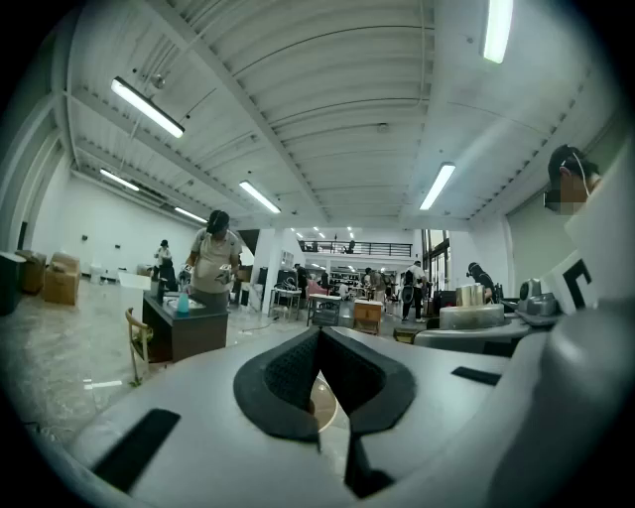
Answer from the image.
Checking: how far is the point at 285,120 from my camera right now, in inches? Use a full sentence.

Along the camera's viewing axis, the point at 285,120 is 52.4 inches out.

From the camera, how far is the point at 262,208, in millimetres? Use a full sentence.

In camera coordinates, the point at 262,208 has a depth of 3630 millimetres.

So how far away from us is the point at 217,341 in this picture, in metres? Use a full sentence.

The range from the camera to the point at 217,341 is 0.921 metres.

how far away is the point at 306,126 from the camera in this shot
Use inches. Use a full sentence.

From the viewpoint of this photo, the point at 306,126 is 55.1 inches away.

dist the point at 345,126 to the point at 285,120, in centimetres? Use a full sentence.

The point at 345,126 and the point at 285,120 sit about 68.1 centimetres from each other.

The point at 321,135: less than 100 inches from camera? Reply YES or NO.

YES.

